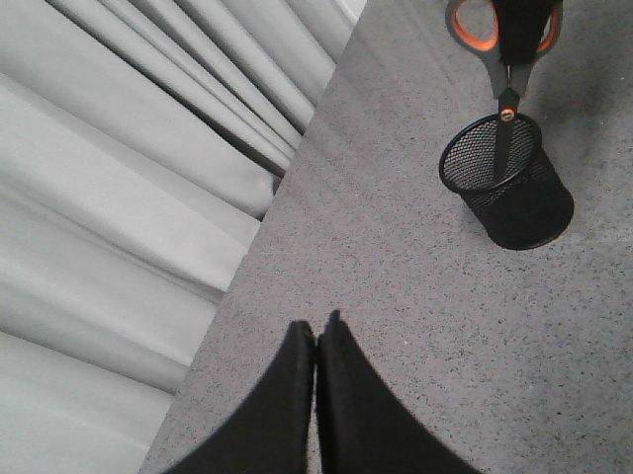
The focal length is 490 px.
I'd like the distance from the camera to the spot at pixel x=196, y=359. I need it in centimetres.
66.6 cm
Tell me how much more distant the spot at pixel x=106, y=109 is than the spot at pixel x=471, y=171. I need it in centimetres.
20.6 cm
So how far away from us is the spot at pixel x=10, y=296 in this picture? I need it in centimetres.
53.7 cm
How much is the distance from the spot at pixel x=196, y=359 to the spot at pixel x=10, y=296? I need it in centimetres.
23.9 cm
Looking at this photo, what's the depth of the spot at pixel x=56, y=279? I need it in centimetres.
54.9 cm
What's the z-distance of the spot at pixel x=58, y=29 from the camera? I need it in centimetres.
60.1 cm
